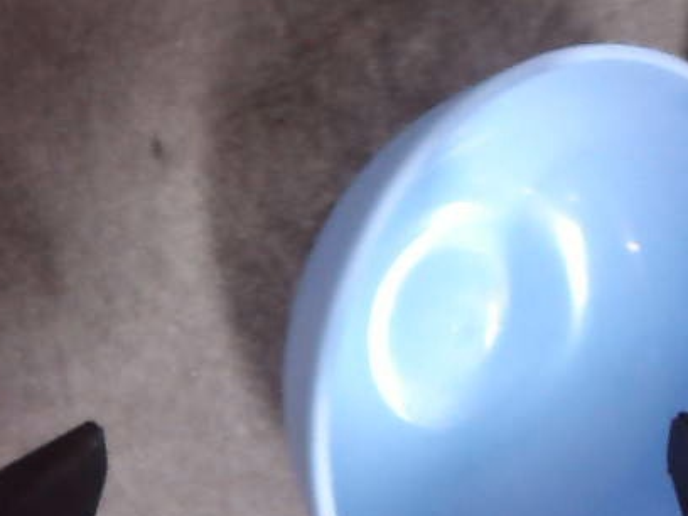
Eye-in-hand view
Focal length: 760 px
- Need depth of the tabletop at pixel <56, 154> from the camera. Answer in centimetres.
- 15.7 cm
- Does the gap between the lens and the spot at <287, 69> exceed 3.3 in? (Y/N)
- Y
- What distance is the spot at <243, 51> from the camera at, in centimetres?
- 17.1 cm
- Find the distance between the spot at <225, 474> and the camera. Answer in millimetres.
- 180 mm
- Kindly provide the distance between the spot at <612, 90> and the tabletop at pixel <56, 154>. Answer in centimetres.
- 11.7 cm
